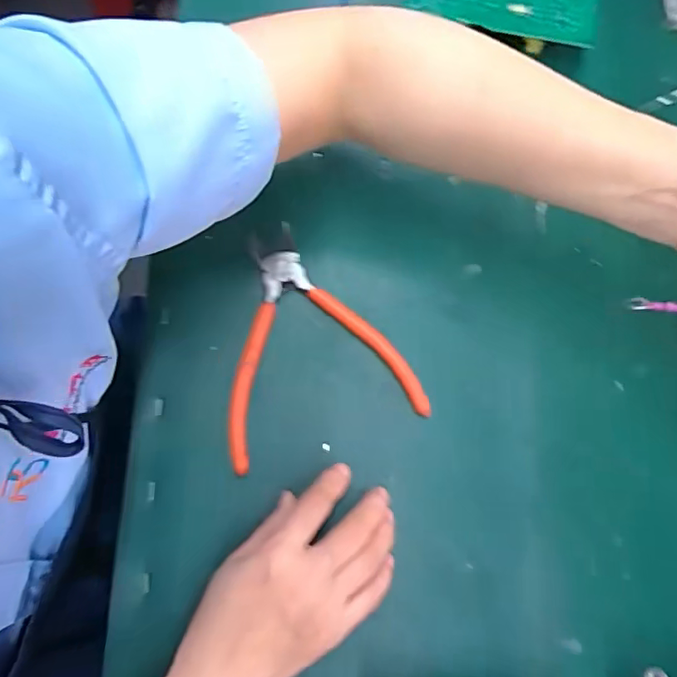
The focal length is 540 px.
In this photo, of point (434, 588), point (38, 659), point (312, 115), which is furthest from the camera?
point (38, 659)

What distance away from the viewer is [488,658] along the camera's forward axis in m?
0.31

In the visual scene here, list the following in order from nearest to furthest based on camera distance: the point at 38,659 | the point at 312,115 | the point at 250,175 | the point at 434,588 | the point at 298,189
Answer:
the point at 250,175, the point at 312,115, the point at 434,588, the point at 298,189, the point at 38,659

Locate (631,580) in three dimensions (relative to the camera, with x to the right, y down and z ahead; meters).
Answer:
(0.172, 0.142, 0.315)

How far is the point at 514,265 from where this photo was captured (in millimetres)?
359

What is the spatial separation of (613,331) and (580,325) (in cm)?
2.1

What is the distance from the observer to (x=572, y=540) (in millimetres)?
323

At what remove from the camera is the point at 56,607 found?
17.37 inches

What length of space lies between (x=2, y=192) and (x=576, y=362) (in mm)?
319

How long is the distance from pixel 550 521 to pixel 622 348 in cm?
11.9

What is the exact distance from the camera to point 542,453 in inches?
13.13

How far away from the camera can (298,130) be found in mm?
285

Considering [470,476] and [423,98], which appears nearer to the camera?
[423,98]

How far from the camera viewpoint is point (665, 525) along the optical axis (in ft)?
1.05

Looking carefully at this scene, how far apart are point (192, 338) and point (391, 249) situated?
0.464ft

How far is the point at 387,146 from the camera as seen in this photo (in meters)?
0.29

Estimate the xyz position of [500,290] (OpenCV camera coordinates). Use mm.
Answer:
(106, -31, 354)

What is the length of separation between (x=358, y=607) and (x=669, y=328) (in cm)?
25.9

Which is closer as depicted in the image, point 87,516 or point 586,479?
point 586,479

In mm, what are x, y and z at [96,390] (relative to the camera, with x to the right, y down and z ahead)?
(-124, 27, 277)

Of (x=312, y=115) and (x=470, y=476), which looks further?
(x=470, y=476)

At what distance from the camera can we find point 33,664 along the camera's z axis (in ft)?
1.44

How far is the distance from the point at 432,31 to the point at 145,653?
1.165 feet
